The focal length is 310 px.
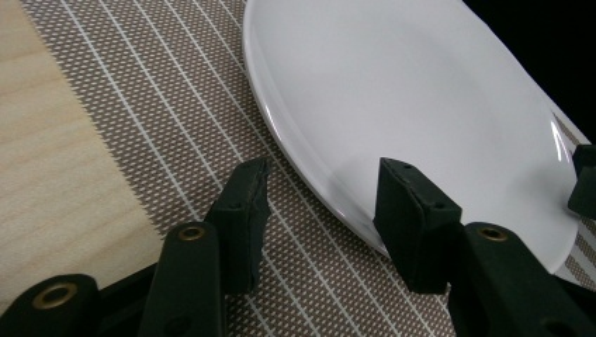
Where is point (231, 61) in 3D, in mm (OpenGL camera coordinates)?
(-30, 49, -137)

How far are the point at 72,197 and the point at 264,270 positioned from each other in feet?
0.210

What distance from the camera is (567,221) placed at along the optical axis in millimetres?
155

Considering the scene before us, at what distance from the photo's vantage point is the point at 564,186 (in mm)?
172

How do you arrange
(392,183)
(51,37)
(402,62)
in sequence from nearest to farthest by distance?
(392,183), (51,37), (402,62)

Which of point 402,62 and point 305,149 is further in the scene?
point 402,62

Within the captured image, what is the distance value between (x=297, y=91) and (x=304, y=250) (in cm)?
6.2

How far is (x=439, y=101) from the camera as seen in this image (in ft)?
0.583

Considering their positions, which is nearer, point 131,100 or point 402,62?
point 131,100

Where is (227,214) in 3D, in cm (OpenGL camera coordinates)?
(-1.6, -1.0, -6.9)

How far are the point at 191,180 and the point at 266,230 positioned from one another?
0.032 meters

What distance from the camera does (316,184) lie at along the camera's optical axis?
94 mm

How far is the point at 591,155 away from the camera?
0.586ft

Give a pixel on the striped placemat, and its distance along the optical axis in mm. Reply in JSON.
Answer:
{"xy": [169, 120], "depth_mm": 114}

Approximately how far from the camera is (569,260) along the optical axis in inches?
6.71

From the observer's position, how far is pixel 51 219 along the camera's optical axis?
0.088 metres

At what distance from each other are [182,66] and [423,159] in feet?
0.392

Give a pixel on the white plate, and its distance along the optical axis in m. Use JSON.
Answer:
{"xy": [415, 106], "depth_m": 0.168}

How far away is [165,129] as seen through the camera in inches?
4.40
